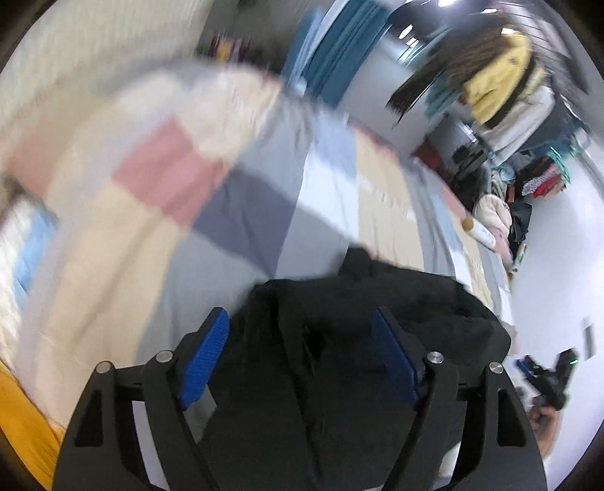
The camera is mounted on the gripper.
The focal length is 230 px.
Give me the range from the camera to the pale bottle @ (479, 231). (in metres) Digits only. 0.833
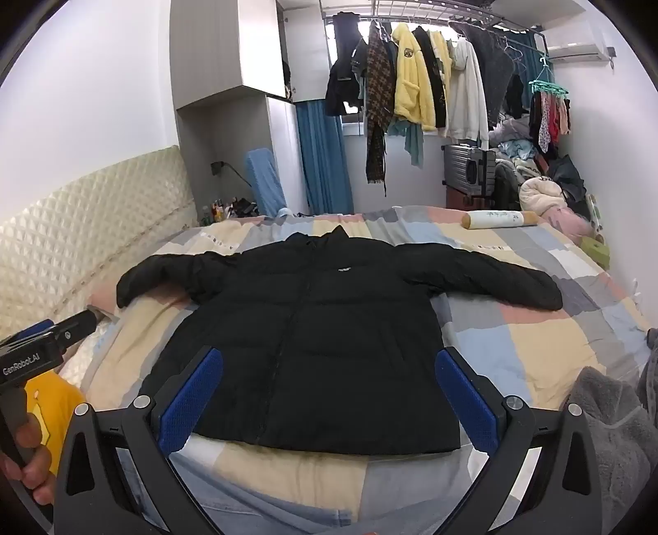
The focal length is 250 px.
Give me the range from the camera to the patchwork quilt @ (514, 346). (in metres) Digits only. 0.399
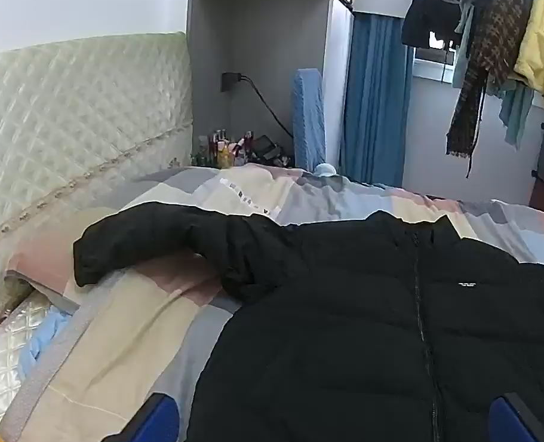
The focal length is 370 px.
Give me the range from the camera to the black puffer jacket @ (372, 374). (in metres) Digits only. 0.408
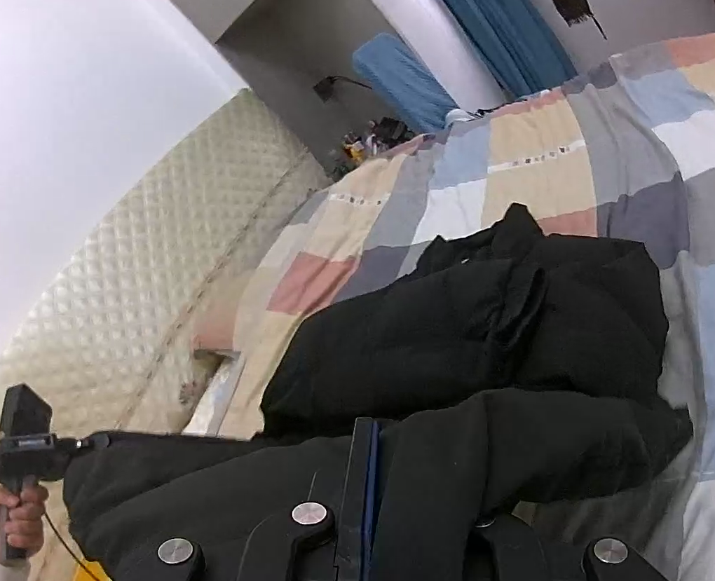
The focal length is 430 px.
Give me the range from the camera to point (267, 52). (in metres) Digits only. 1.543
